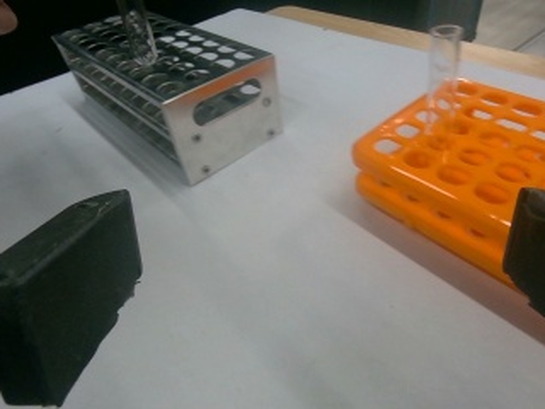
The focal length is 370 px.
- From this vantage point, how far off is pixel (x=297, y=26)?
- about 0.543 meters
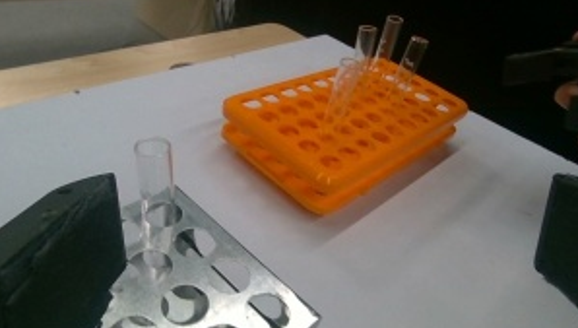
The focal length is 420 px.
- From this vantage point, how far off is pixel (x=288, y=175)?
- about 0.330 meters
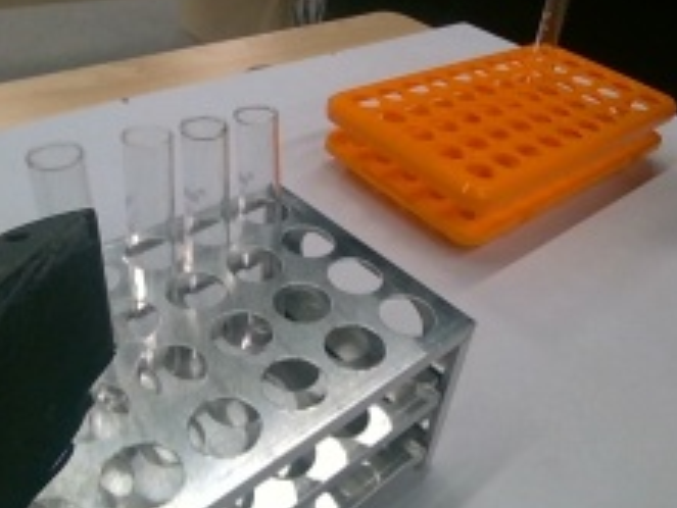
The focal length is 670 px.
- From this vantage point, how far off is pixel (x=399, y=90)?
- about 0.415 meters
